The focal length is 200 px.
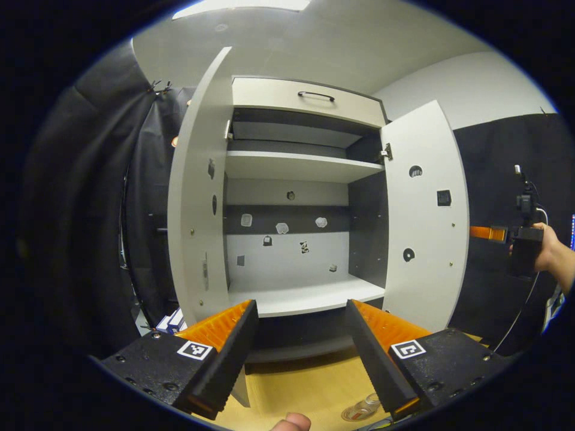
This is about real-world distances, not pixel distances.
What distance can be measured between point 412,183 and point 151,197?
901 mm

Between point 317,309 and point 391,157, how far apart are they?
0.53 metres

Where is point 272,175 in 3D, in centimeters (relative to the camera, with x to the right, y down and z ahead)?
(-5.3, -15.5, 63.4)

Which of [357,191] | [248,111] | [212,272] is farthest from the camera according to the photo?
[357,191]

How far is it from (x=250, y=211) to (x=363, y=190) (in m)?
0.41

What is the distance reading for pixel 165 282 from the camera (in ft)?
2.08

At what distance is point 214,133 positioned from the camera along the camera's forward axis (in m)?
0.25

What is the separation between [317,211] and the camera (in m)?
0.72

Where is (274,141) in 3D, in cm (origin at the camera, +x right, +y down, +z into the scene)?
(-5.6, -32.7, 69.6)

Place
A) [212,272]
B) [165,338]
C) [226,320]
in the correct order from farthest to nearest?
[212,272] → [226,320] → [165,338]

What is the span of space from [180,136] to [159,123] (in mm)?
798

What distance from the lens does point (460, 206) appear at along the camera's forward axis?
0.27m

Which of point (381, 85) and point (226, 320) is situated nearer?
point (226, 320)

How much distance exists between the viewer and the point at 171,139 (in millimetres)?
662

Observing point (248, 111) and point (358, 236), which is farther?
point (358, 236)

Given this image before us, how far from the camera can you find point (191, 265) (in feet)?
0.54

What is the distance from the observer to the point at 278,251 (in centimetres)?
67.5

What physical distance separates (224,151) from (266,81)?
1.014 ft

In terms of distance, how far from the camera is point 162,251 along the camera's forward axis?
2.121 ft

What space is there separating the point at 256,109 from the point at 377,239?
57.2 centimetres

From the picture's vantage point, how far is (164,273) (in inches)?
25.17

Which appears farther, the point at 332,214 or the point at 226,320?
the point at 332,214

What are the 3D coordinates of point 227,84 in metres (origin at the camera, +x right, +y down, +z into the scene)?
(-0.120, -0.283, 0.272)
